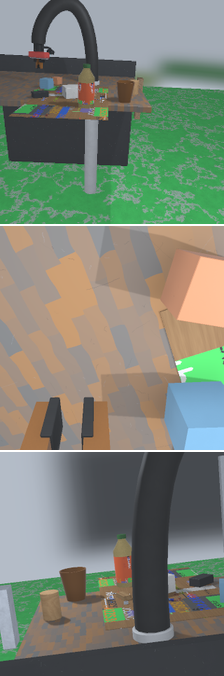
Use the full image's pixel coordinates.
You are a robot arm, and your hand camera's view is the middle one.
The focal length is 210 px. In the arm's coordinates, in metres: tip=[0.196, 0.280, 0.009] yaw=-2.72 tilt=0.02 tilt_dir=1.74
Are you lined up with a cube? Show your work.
Cube: at (209, 288)
Spot straight below the gripper: (83, 331)
Gap right in the picture ≈ 0.082 m
Gap up in the picture ≈ 0.052 m
Picture right, in the arm's axes = (cos(yaw), sin(yaw)) = (cos(-2.72), sin(-2.72)) = (-0.912, -0.409)
Picture up, in the arm's axes = (-sin(yaw), cos(yaw)) = (0.409, -0.912)
Move = gap right · picture right + gap up · picture up = 0.082 · (-0.912, -0.409) + 0.052 · (0.409, -0.912) = (-0.054, -0.081) m
New position = tip + move = (0.196, 0.280) + (-0.054, -0.081) = (0.142, 0.199) m
Distance to move = √((-0.054)² + (-0.081)²) = 0.097 m
Lined up (within 0.02 m)? 0.097 ≥ 0.02, so no
